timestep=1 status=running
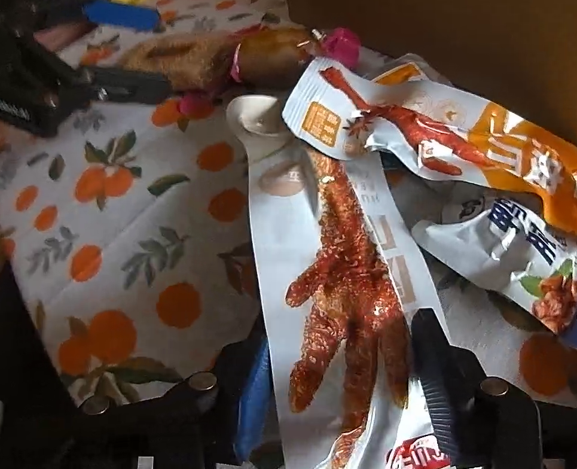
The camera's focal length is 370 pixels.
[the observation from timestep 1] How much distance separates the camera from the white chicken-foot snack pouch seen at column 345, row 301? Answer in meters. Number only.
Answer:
0.113
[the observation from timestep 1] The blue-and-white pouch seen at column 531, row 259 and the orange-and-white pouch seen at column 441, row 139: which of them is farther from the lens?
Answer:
orange-and-white pouch
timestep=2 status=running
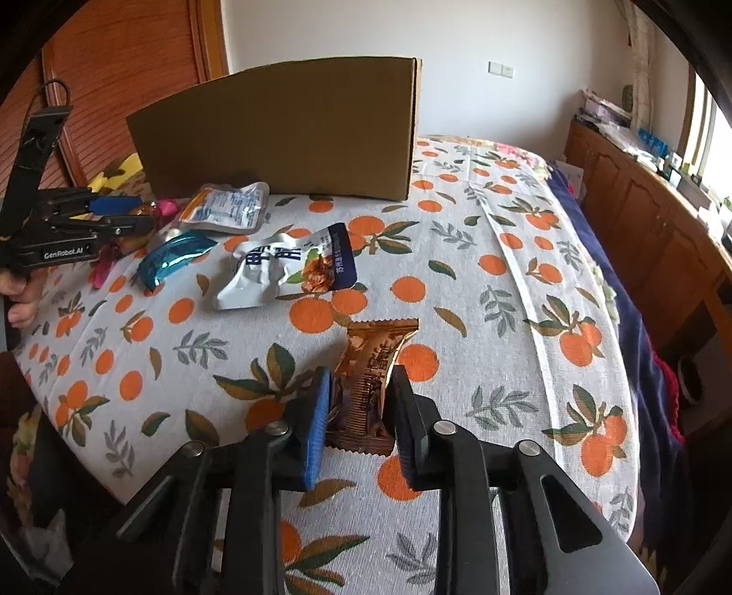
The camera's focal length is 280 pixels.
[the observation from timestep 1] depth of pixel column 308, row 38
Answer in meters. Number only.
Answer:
0.190
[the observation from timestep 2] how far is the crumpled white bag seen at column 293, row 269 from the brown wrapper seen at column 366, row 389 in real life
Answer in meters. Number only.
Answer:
0.083
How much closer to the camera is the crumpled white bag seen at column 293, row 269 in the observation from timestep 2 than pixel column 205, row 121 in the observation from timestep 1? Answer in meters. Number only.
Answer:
0.053
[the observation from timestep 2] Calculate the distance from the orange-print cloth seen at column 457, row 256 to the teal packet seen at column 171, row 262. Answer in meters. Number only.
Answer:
0.207
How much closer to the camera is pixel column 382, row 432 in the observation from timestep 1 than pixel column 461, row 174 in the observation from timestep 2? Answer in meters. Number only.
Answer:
0.175
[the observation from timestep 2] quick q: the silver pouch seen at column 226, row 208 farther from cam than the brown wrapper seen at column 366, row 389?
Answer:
yes
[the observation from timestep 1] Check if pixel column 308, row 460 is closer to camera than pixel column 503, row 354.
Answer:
yes
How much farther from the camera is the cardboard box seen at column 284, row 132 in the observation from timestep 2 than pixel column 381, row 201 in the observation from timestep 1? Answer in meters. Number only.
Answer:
0.057
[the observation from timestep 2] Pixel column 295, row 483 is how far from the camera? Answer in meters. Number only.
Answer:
0.062
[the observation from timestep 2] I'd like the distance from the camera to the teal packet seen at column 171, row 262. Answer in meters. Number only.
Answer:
0.175
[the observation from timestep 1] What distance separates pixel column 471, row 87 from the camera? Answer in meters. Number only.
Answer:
0.192
